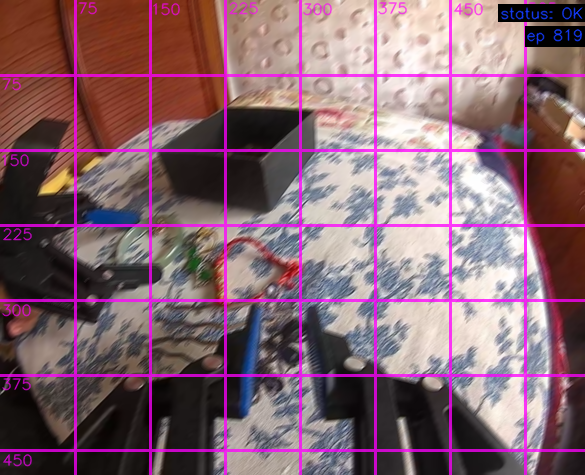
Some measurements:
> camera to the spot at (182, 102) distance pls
~43.2 in
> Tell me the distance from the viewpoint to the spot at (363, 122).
~42.8 in
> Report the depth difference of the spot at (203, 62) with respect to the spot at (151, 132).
~25.9 in
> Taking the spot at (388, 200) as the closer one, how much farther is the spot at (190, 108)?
~36.3 in
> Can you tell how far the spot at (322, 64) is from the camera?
~68.0 in
